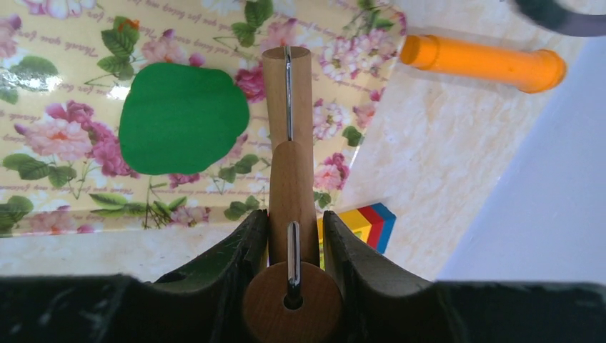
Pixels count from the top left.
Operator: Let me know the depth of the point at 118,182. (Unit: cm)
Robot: Somewhere near 23.1 cm.
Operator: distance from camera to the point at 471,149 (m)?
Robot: Estimated at 0.434 m.
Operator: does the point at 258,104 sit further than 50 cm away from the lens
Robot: no
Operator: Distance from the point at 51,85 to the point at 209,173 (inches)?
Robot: Roughly 4.6 in.
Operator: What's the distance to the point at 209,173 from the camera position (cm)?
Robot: 26.0 cm, roughly.
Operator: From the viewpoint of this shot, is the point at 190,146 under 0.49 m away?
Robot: yes
